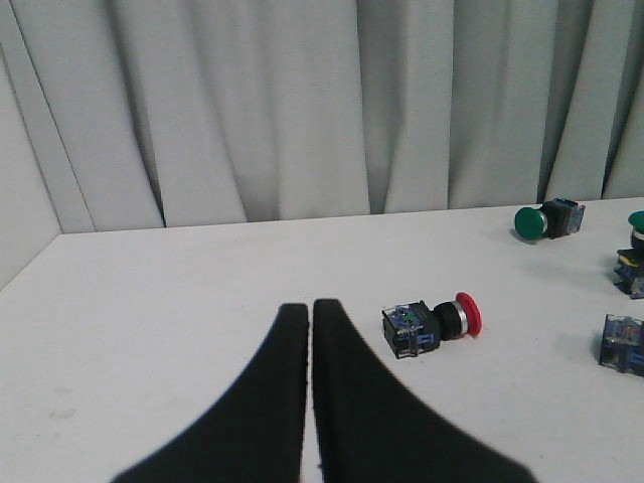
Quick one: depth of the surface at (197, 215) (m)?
Approx. 0.639m

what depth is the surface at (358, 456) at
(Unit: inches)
Approx. 2.5in

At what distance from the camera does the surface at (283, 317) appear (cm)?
Approx. 11.2cm

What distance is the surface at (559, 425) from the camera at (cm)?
Approx. 34.6cm

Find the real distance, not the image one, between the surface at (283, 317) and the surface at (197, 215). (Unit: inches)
Approx. 21.6in

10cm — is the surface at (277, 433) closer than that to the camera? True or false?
True

